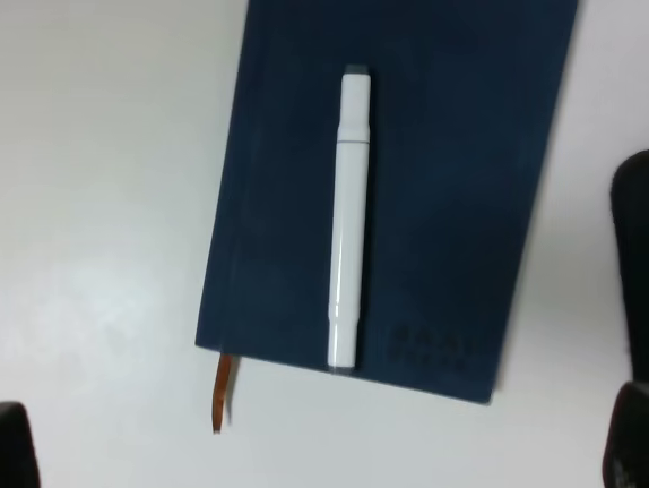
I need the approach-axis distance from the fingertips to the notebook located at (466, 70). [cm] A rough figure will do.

Something like 25 cm.

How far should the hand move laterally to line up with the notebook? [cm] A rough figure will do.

8 cm to the right, roughly.

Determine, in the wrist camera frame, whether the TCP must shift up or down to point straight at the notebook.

The gripper should go up.

